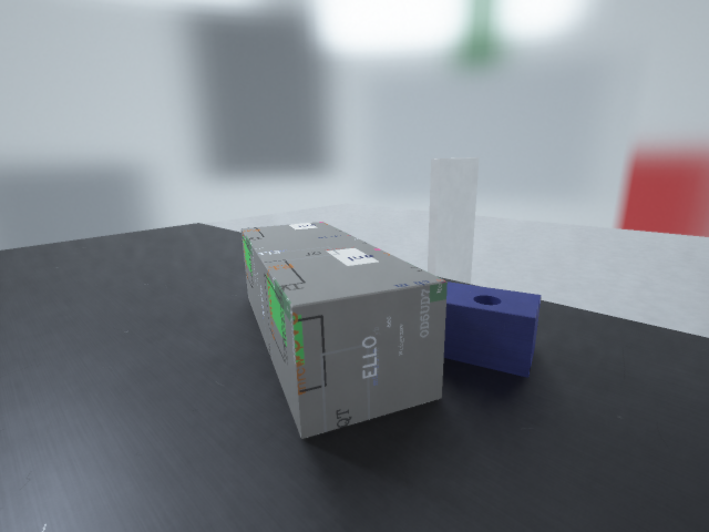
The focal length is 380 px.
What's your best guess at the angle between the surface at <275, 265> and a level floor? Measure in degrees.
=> 0
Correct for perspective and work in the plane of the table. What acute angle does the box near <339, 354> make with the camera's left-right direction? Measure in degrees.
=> 68
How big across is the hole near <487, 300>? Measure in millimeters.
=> 20
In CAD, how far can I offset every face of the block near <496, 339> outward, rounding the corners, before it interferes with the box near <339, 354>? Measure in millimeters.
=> 22
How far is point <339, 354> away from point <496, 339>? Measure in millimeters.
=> 123
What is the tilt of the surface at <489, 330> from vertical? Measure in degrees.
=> 0
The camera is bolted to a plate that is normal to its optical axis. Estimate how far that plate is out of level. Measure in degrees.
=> 74
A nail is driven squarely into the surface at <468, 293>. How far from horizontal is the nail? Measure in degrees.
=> 89
